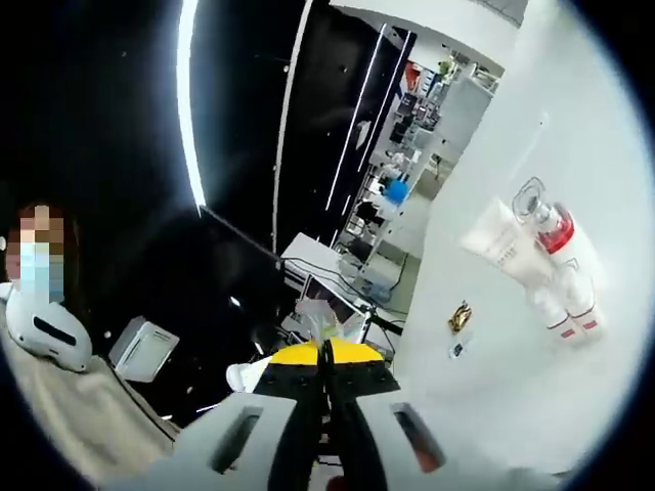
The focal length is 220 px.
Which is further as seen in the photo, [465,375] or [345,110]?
[345,110]

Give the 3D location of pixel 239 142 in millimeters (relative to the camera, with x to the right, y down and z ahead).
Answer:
(-1019, -1203, 2202)

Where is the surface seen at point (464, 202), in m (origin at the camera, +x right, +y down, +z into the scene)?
(0.483, -0.148, 0.632)

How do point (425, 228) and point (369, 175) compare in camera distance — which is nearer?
point (425, 228)

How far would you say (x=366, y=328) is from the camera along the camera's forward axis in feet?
2.063

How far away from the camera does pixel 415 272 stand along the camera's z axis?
9.761 feet

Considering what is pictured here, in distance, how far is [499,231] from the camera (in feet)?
0.441

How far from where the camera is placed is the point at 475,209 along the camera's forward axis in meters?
0.520

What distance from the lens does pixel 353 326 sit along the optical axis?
721mm

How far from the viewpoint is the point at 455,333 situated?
353 millimetres

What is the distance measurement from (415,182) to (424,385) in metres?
2.466

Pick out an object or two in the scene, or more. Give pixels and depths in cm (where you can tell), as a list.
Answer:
- white table (532, 123)
- pouch (328, 319)
- white tube (494, 240): 14.1 cm
- red-banded bottle (554, 231)

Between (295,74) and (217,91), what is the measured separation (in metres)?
1.139

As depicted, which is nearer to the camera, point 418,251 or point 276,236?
point 418,251

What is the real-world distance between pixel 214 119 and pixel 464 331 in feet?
8.075

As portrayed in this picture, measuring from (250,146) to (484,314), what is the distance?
2765 millimetres

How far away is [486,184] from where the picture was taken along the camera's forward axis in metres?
0.488

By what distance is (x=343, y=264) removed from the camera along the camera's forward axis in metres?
3.961
